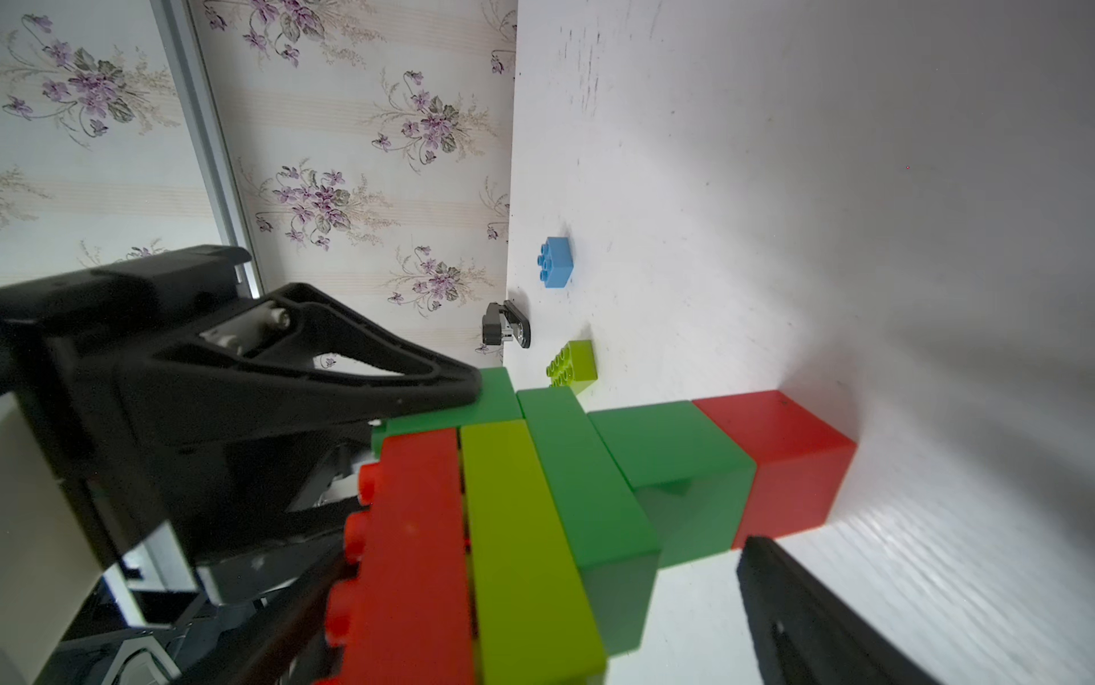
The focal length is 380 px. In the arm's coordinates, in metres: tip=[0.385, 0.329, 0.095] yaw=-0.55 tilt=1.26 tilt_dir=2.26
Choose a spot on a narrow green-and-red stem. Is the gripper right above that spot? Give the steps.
Narrow green-and-red stem: pixel (770, 463)
Where the gripper would land: (696, 525)
Gap right in the picture ≈ 0.007 m
Gap up in the picture ≈ 0.018 m
Picture right, in the arm's axes = (cos(yaw), sin(yaw)) = (cos(-0.55), sin(-0.55)) = (0.853, -0.523)
Picture up, in the arm's axes = (-sin(yaw), cos(yaw)) = (0.523, 0.853)
Move = gap right · picture right + gap up · picture up = 0.007 · (0.853, -0.523) + 0.018 · (0.523, 0.853) = (0.015, 0.012) m
Target = tip + move = (0.385, 0.329) + (0.015, 0.012) = (0.400, 0.341) m
Distance to move = √(0.015² + 0.012²) = 0.019 m
Lined up (within 0.02 m)? 0.019 < 0.02, so yes
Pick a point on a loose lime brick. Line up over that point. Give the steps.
Loose lime brick: pixel (572, 361)
Where the gripper would land: (696, 525)
Gap right in the picture ≈ -0.192 m
Gap up in the picture ≈ 0.005 m
Picture right, in the arm's axes = (cos(yaw), sin(yaw)) = (cos(-0.55), sin(-0.55)) = (0.853, -0.523)
Picture up, in the arm's axes = (-sin(yaw), cos(yaw)) = (0.523, 0.853)
Move = gap right · picture right + gap up · picture up = -0.192 · (0.853, -0.523) + 0.005 · (0.523, 0.853) = (-0.161, 0.105) m
Target = tip + move = (0.385, 0.329) + (-0.161, 0.105) = (0.224, 0.434) m
Distance to move = √((-0.161)² + 0.105²) = 0.192 m
Lined up before the move (within 0.02 m)? 0.192 ≥ 0.02, so no
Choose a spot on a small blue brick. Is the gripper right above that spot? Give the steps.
Small blue brick: pixel (556, 261)
Where the gripper would land: (696, 525)
Gap right in the picture ≈ -0.235 m
Gap up in the picture ≈ 0.077 m
Picture right, in the arm's axes = (cos(yaw), sin(yaw)) = (cos(-0.55), sin(-0.55)) = (0.853, -0.523)
Picture up, in the arm's axes = (-sin(yaw), cos(yaw)) = (0.523, 0.853)
Move = gap right · picture right + gap up · picture up = -0.235 · (0.853, -0.523) + 0.077 · (0.523, 0.853) = (-0.160, 0.189) m
Target = tip + move = (0.385, 0.329) + (-0.160, 0.189) = (0.225, 0.518) m
Distance to move = √((-0.160)² + 0.189²) = 0.248 m
Lined up (within 0.02 m)? 0.248 ≥ 0.02, so no
